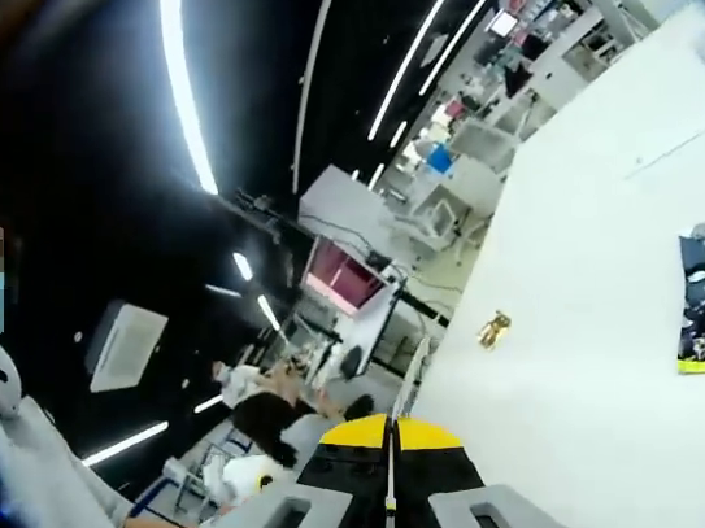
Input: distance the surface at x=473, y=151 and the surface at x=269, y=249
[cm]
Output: 168.6
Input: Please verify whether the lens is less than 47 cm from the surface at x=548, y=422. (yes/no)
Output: yes
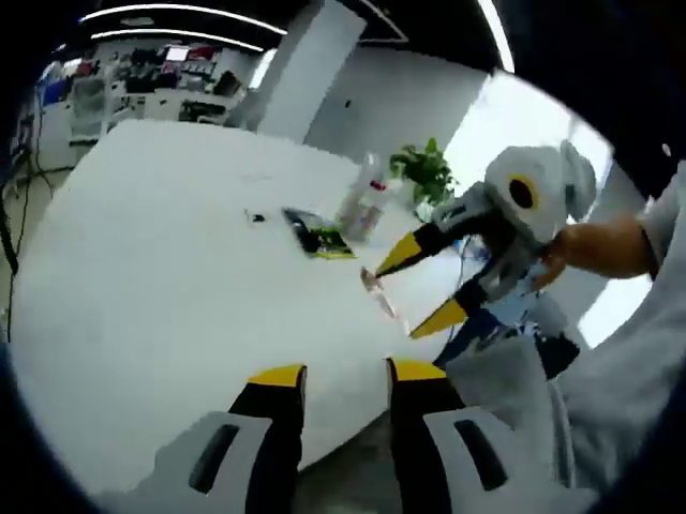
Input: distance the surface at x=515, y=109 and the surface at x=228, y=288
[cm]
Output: 290.9
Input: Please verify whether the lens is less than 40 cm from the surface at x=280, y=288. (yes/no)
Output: yes
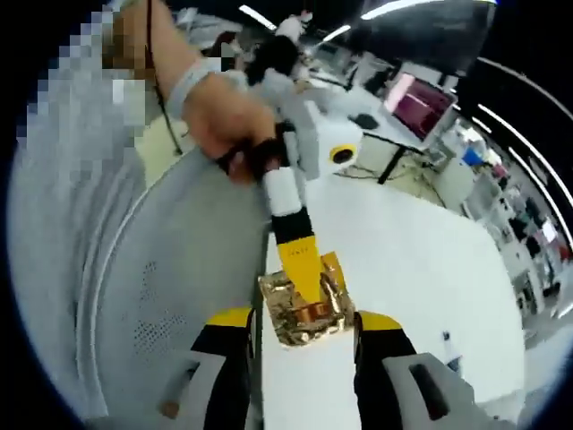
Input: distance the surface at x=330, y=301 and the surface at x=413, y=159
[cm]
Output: 313.2
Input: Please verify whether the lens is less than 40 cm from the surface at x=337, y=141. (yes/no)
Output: yes
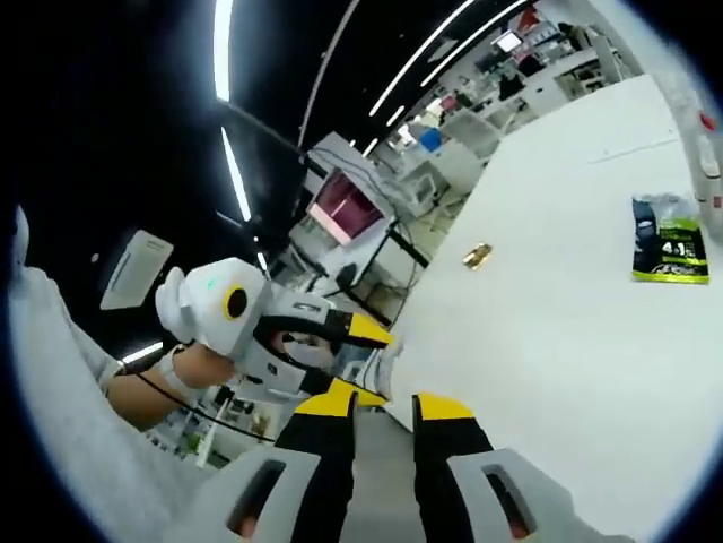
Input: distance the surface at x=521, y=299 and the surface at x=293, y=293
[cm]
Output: 29.2
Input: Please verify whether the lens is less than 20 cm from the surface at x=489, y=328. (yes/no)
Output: no
